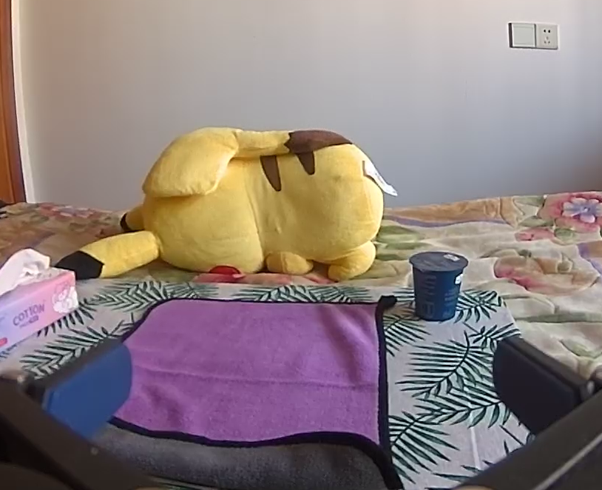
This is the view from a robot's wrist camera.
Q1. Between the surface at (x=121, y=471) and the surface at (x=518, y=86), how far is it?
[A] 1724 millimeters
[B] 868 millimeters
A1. [A] 1724 millimeters

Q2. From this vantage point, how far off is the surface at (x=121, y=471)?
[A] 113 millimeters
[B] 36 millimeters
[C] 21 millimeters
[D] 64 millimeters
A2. [D] 64 millimeters

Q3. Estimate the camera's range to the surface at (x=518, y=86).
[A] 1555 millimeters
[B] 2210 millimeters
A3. [A] 1555 millimeters

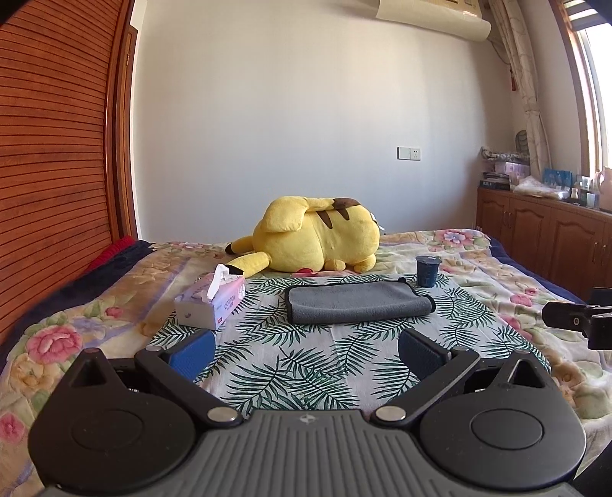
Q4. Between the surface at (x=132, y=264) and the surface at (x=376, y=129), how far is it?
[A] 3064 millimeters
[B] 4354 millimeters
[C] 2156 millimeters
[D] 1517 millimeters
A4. [D] 1517 millimeters

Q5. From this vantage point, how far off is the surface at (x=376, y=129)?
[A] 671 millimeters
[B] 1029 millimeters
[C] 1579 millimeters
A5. [C] 1579 millimeters

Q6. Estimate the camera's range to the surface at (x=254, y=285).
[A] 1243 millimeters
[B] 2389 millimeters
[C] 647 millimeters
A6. [C] 647 millimeters

